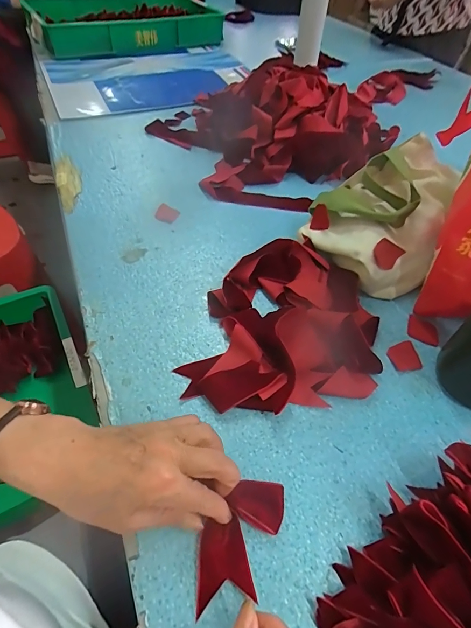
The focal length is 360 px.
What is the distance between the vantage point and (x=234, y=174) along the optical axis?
637 millimetres

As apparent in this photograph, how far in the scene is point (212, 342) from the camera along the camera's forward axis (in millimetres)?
404

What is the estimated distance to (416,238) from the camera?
1.468 ft

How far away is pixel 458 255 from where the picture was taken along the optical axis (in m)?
0.376

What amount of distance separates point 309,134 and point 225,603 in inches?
25.28

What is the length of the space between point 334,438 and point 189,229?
36.2 cm

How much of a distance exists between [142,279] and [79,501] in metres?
0.287

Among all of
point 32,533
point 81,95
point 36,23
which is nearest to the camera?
point 32,533

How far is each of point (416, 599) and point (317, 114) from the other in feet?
2.238

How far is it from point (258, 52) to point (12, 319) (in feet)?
3.981

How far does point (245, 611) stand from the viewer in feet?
0.731

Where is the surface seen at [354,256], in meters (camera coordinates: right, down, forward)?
(0.146, -0.071, 0.434)

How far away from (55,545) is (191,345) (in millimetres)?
266

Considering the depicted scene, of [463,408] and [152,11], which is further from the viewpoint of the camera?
[152,11]

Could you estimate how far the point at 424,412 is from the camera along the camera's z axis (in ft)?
1.170

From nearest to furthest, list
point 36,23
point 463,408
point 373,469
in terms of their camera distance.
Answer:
point 373,469 → point 463,408 → point 36,23

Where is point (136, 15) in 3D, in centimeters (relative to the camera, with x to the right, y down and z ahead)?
(-30.3, -91.9, 110.7)

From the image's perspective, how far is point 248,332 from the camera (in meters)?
0.389

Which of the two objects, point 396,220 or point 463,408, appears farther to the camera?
point 396,220

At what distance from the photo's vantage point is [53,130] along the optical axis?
73.7 centimetres

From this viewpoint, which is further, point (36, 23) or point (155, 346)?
point (36, 23)

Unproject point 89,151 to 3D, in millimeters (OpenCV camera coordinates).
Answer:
(-285, -319, 702)

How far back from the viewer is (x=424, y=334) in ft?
1.378
